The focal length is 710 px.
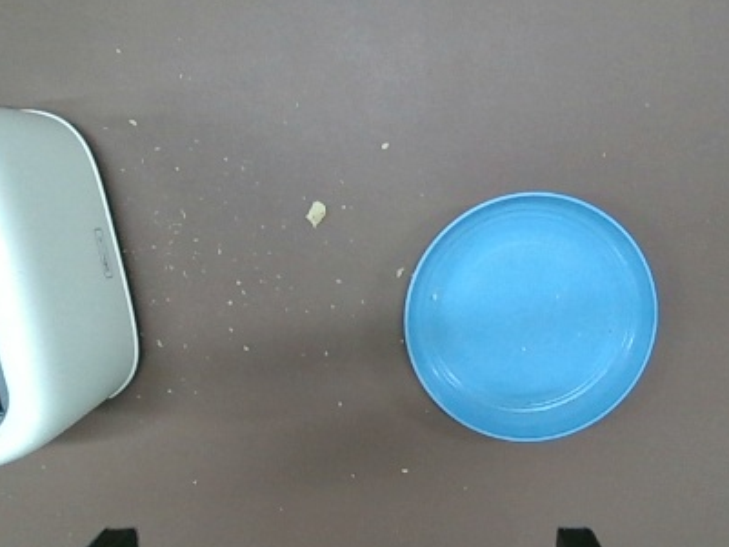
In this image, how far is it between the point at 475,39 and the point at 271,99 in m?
0.163

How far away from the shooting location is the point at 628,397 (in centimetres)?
57.5

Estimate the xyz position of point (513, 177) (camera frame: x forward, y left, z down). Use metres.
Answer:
(0.552, -0.118, -0.076)

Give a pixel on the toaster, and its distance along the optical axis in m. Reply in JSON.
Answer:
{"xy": [28, 251], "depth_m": 0.422}

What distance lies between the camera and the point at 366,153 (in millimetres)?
552

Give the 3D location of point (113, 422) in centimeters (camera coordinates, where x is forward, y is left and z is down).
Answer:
(58.8, 20.6, 12.3)

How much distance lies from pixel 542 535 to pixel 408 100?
0.379 metres

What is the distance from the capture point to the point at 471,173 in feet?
1.812

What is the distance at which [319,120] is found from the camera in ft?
1.803

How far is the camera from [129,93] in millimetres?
550

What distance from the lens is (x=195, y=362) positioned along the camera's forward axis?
0.579 m

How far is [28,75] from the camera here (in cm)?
55.0

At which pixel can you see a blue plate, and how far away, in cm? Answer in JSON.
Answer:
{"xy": [531, 313], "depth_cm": 56.0}

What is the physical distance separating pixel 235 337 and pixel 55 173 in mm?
184

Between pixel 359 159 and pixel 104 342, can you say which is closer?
pixel 104 342

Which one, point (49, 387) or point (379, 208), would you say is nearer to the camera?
point (49, 387)

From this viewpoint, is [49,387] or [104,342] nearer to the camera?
[49,387]

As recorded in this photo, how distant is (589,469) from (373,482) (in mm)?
183

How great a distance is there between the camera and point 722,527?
588 mm
